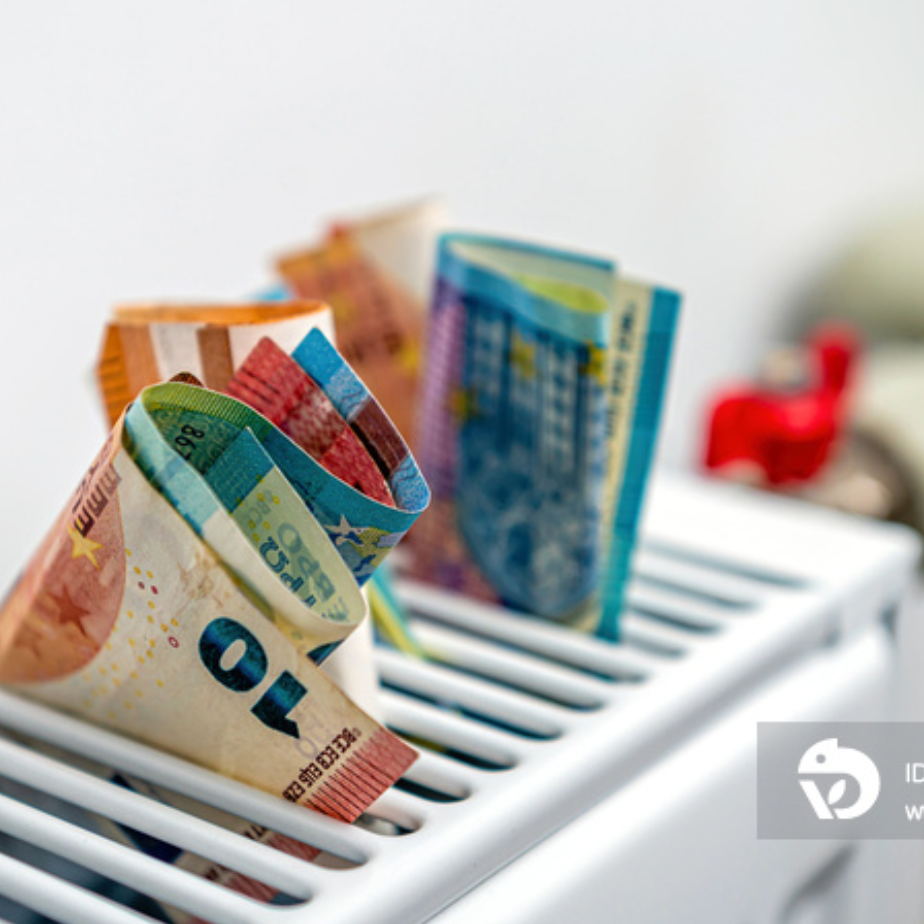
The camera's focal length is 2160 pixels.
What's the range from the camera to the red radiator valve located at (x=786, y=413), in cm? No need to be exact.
It's roughly 58 cm from the lens.
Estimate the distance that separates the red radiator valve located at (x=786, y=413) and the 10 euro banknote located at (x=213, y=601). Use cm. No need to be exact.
That's roughly 25 cm.
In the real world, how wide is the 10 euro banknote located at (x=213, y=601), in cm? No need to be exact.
Something like 7 cm.
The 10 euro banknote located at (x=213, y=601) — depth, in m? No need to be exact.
About 0.37 m from the camera.
